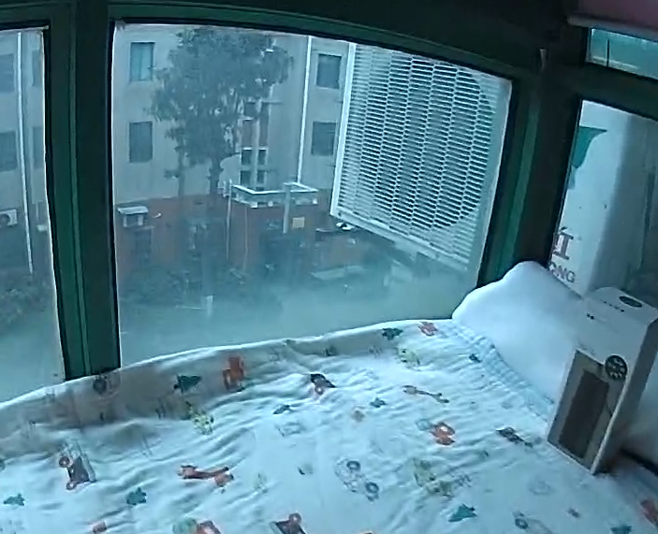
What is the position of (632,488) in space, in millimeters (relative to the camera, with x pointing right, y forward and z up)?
(332, 521, -209)

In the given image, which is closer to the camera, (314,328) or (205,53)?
(205,53)

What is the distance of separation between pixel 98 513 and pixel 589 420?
0.481m

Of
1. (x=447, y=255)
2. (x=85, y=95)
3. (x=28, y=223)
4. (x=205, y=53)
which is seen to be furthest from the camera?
(x=447, y=255)

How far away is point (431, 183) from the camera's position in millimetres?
762

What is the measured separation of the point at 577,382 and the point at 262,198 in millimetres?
376

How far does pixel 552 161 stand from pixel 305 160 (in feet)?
1.332

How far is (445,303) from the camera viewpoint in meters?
0.855

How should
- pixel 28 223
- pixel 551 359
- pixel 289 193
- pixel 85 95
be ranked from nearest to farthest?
pixel 85 95
pixel 28 223
pixel 289 193
pixel 551 359

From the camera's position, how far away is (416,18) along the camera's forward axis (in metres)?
0.591

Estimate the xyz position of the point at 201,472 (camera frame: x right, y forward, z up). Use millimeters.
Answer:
(-109, 463, -176)

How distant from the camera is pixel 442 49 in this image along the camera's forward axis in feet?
2.136

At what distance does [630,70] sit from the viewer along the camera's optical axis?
0.719 meters

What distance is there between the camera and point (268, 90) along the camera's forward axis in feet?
1.864

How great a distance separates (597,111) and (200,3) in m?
0.788

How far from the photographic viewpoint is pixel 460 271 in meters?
0.856

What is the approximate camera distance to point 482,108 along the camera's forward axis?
776 mm

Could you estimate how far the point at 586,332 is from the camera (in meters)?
0.535

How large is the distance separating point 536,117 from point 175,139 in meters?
0.511

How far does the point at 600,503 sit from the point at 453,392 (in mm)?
215

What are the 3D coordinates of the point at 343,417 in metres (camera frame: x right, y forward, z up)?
(0.015, 0.568, -0.151)

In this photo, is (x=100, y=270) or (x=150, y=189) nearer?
(x=100, y=270)

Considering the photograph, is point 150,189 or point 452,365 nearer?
point 150,189
